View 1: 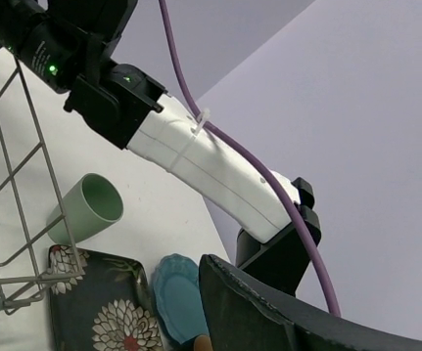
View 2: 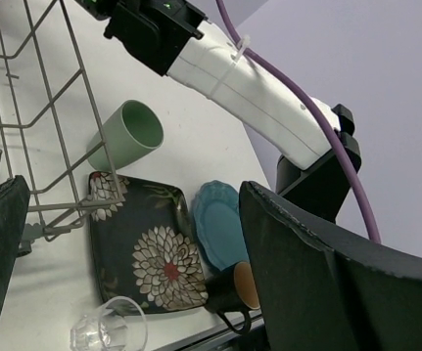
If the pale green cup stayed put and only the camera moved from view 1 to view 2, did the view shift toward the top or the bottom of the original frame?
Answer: The bottom.
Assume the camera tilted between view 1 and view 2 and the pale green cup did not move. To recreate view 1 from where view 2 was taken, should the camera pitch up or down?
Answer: Up.
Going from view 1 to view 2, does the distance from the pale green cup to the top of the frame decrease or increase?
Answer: Decrease.
